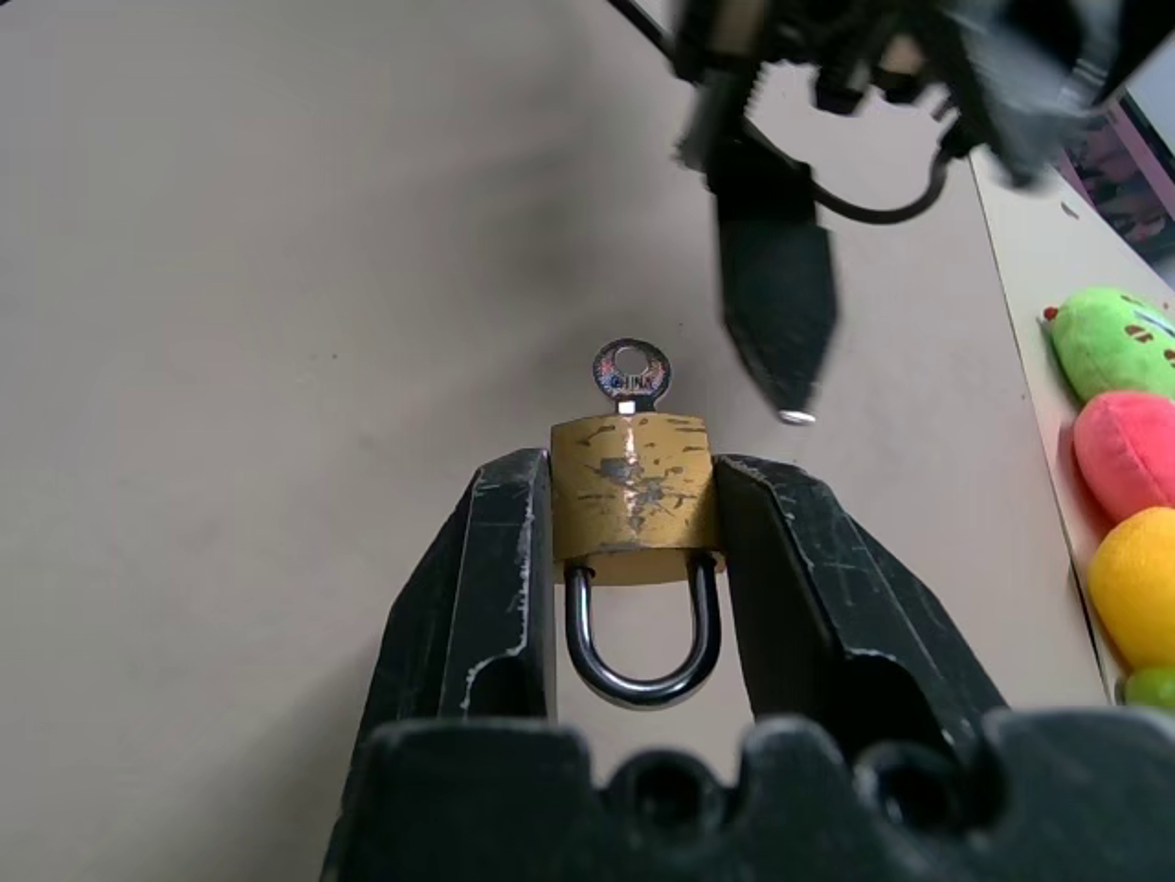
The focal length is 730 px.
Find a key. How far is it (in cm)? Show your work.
Location: (628, 372)
Edges: (593, 375), (671, 375)
Size in the image = 671 − 593 = 78 px
Physical size ≈ 1.3 cm
Depth = focal length × physical size ÷ size in the image = 730 × 1.3 ÷ 78 = 12.2 cm
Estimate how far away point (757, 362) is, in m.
0.168
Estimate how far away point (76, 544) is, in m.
0.122
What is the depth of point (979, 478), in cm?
31.1
